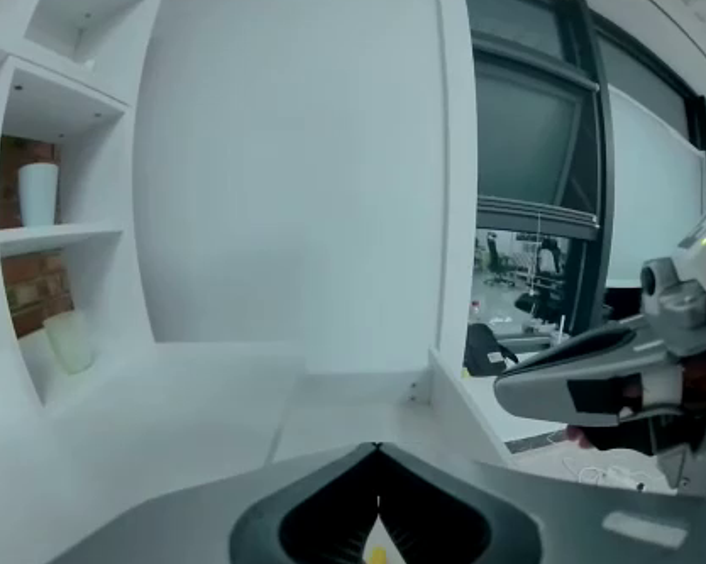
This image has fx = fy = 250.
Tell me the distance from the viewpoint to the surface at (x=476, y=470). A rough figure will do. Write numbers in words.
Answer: sixty-five millimetres
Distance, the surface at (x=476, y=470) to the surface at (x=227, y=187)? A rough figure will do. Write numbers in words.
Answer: eight hundred eighty-two millimetres
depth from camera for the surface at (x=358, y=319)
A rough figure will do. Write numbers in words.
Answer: eight hundred twenty-one millimetres
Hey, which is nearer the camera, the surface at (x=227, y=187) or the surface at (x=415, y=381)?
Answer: the surface at (x=415, y=381)
